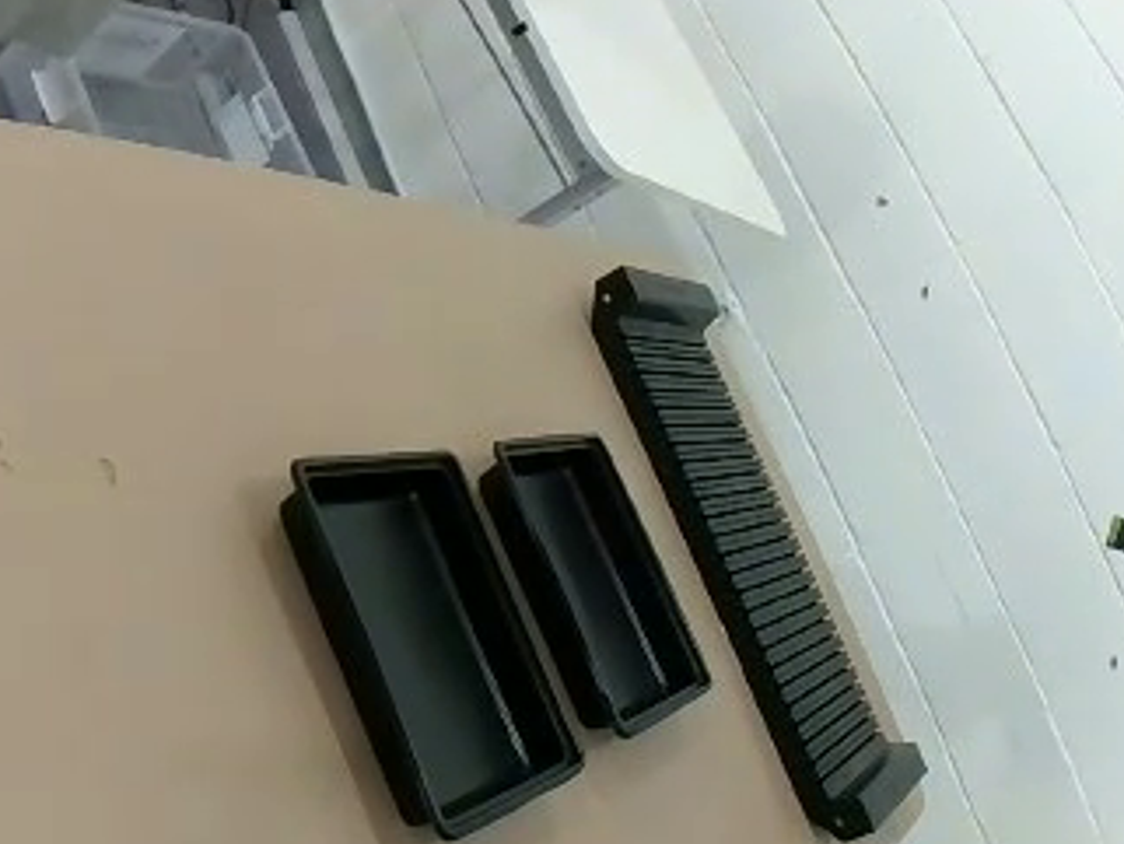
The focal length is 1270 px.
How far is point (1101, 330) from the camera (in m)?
1.845
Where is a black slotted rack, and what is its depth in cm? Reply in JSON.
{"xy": [849, 772], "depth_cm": 96.3}
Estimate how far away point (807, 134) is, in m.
2.055
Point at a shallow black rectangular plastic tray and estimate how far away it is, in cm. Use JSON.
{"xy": [467, 730], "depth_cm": 63.8}
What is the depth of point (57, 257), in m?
0.538
